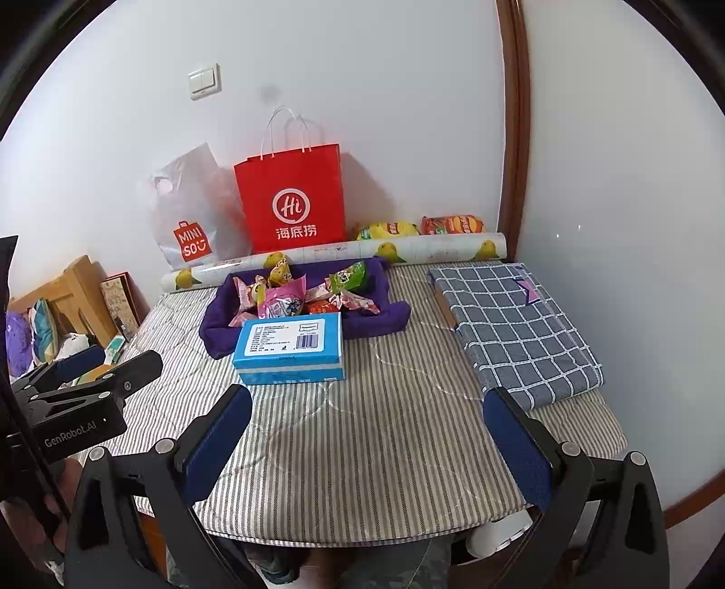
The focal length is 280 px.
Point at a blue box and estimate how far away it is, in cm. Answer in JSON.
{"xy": [300, 348], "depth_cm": 36.3}
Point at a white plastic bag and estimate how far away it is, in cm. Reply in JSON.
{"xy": [197, 217], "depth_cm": 51.7}
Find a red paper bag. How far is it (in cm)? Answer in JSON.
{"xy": [290, 193], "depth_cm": 54.7}
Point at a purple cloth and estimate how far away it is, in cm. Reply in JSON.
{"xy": [220, 338], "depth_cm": 42.7}
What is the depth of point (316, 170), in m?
0.525
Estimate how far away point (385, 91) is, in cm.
52.2
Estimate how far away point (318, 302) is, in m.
0.496
